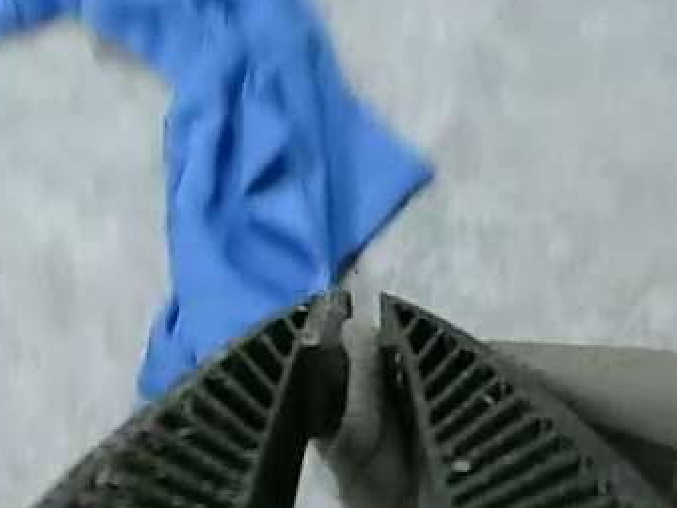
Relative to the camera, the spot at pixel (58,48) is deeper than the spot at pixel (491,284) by 6.9 centimetres.
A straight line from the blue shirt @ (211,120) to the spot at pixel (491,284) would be 14.6 centimetres long.
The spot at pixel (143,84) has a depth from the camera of 45.7 centimetres.
